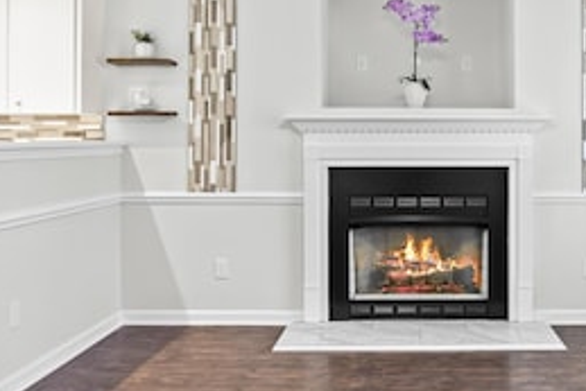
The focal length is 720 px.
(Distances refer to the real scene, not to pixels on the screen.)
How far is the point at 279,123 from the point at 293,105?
0.48 ft

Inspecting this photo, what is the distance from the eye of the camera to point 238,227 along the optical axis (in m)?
4.84

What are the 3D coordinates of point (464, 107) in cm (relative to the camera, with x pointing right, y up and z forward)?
(120, 62, 490)

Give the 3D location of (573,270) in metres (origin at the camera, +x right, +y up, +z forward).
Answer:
(1.82, -0.49, 4.51)

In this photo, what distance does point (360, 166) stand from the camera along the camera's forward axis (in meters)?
4.61

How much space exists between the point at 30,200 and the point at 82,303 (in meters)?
0.84

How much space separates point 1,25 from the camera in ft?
15.2

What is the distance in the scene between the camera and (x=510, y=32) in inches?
179

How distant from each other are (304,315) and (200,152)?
1.24 metres

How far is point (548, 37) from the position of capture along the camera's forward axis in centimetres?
439

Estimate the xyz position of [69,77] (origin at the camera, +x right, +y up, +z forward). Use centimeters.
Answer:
(-131, 72, 461)

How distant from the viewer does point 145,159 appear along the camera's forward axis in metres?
4.90

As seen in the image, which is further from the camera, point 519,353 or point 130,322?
point 130,322

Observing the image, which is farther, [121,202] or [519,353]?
[121,202]

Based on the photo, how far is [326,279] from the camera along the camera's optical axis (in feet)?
15.5

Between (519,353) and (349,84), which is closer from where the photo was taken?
(519,353)

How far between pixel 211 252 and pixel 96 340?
2.72 feet

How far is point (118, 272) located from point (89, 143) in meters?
0.95

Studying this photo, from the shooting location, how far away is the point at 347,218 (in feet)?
15.3

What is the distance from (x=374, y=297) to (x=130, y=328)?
1545mm

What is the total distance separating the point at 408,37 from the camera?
16.1 feet
